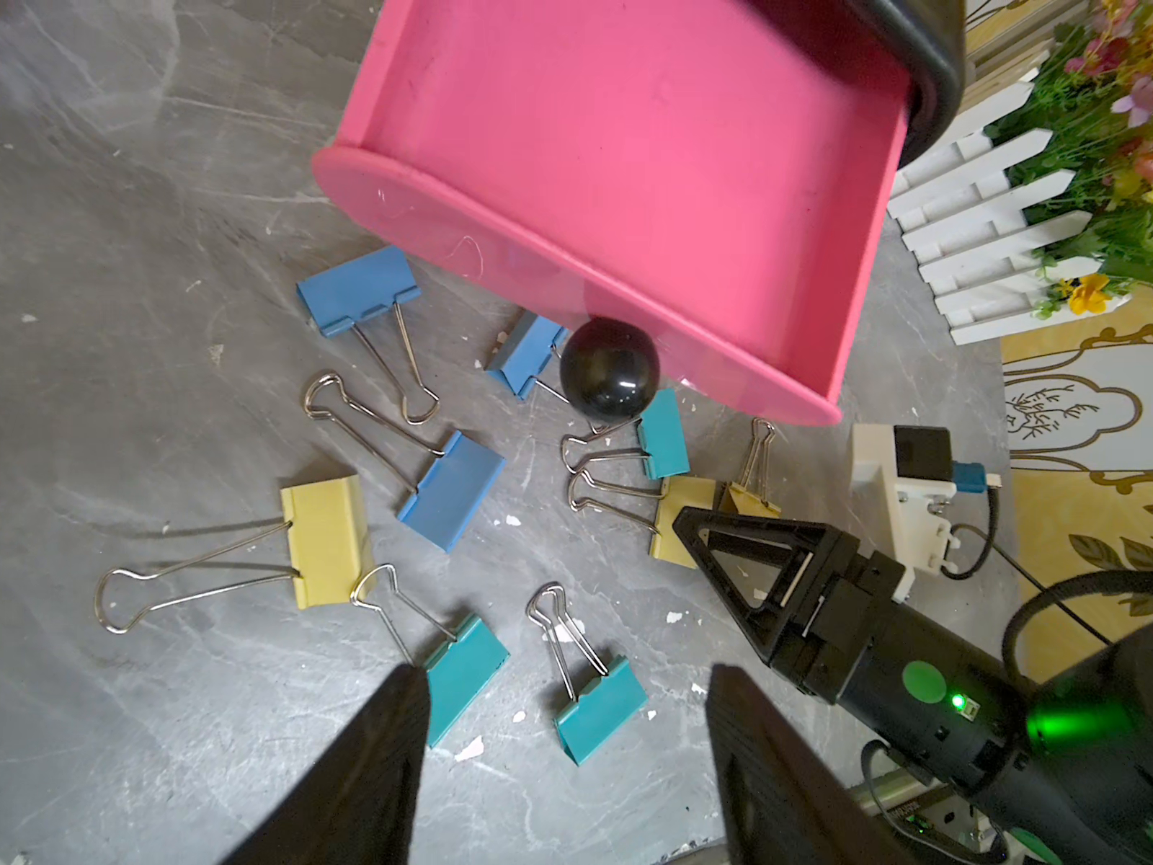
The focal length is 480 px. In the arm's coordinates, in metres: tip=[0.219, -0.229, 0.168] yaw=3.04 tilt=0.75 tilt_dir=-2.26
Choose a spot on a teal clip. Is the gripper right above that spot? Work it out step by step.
Teal clip: pixel (603, 711)
Going straight down, the gripper lands at: (409, 570)
Offset right in the image ≈ 0.101 m
Offset up in the image ≈ -0.074 m
Image right, in the arm's axes = (cos(yaw), sin(yaw)) = (cos(3.04), sin(3.04)) = (-0.995, 0.101)
Image up, in the arm's axes = (-sin(yaw), cos(yaw)) = (-0.101, -0.995)
Move = offset right × image right + offset up × image up = 0.101 × (-0.995, 0.101) + (-0.074) × (-0.101, -0.995) = (-0.093, 0.084) m
New position = tip + move = (0.219, -0.229) + (-0.093, 0.084) = (0.126, -0.145) m
Length of the move = √((-0.093)² + 0.084²) = 0.125 m
Lined up (within 0.02 m)? 0.125 ≥ 0.02, so no
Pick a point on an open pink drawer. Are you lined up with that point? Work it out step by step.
Open pink drawer: pixel (615, 149)
Going straight down, the gripper lands at: (409, 570)
Offset right in the image ≈ 0.038 m
Offset up in the image ≈ 0.143 m
Image right, in the arm's axes = (cos(yaw), sin(yaw)) = (cos(3.04), sin(3.04)) = (-0.995, 0.101)
Image up, in the arm's axes = (-sin(yaw), cos(yaw)) = (-0.101, -0.995)
Move = offset right × image right + offset up × image up = 0.038 × (-0.995, 0.101) + 0.143 × (-0.101, -0.995) = (-0.052, -0.138) m
New position = tip + move = (0.219, -0.229) + (-0.052, -0.138) = (0.167, -0.367) m
Length of the move = √((-0.052)² + (-0.138)²) = 0.147 m
Lined up (within 0.02 m)? 0.147 ≥ 0.02, so no
